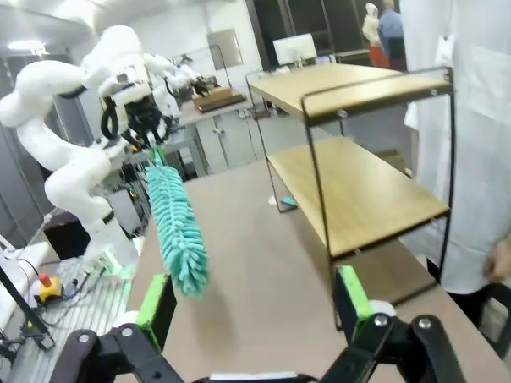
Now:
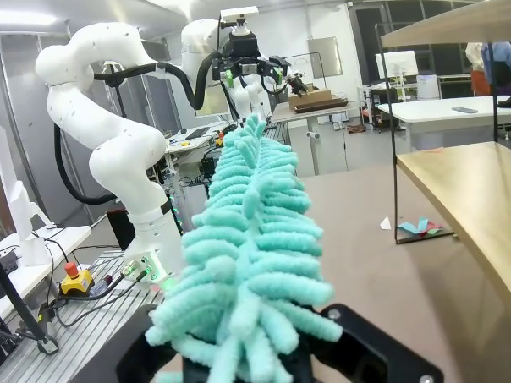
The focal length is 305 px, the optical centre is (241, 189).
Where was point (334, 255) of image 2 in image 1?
[238, 227]
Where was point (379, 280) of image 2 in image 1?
[269, 238]
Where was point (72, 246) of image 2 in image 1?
[38, 261]
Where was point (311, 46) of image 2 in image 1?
[211, 39]
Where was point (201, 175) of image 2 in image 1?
[122, 181]
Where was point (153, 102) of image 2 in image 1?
[63, 114]
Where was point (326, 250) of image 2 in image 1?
[233, 225]
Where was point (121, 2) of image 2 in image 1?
[30, 21]
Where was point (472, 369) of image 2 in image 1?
[331, 280]
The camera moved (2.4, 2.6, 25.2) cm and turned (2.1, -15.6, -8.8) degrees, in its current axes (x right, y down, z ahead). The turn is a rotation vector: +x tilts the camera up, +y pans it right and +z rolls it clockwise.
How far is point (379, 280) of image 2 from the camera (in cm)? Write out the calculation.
Same point in image 1: (269, 238)
Lens distortion: too large to triangulate
Depth by eye ~ 41.6 cm
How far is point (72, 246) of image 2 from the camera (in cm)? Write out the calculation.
Same point in image 1: (38, 261)
Lens distortion: too large to triangulate
Depth by eye ~ 87.0 cm
